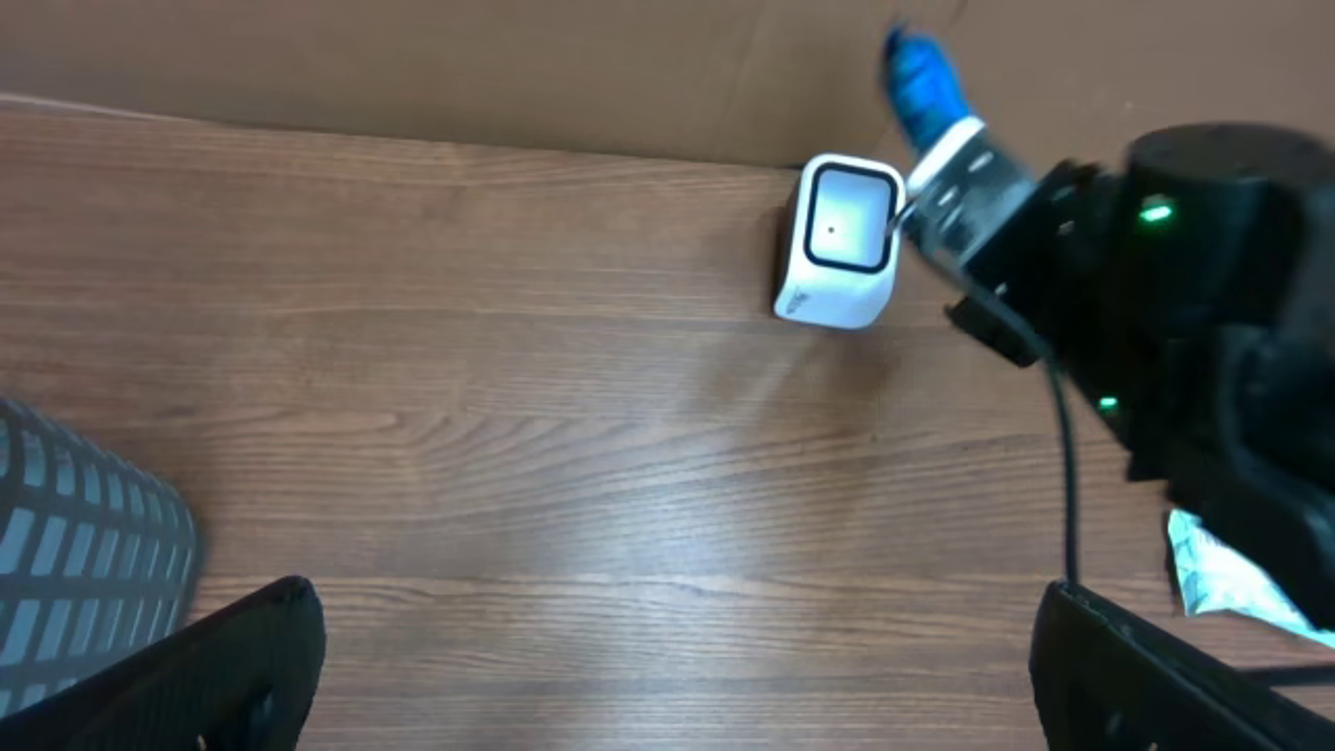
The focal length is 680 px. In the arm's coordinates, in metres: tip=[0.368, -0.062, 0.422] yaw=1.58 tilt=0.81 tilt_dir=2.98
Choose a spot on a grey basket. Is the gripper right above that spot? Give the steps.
Grey basket: pixel (99, 539)
Going straight down, the gripper lands at: (570, 618)
Error right in the picture ≈ -0.239 m
Error up in the picture ≈ 0.034 m
Picture right, in the arm's axes = (cos(yaw), sin(yaw)) = (cos(1.58), sin(1.58)) = (-0.009, 1.000)
Picture up, in the arm's axes = (-sin(yaw), cos(yaw)) = (-1.000, -0.009)
Move = error right * picture right + error up * picture up = -0.239 * (-0.009, 1.000) + 0.034 * (-1.000, -0.009) = (-0.032, -0.239) m
Target = tip + move = (0.368, -0.062) + (-0.032, -0.239) = (0.336, -0.301) m
Length of the move = sqrt((-0.032)^2 + (-0.239)^2) = 0.241 m
Lined up (within 0.02 m)? 0.241 >= 0.02, so no
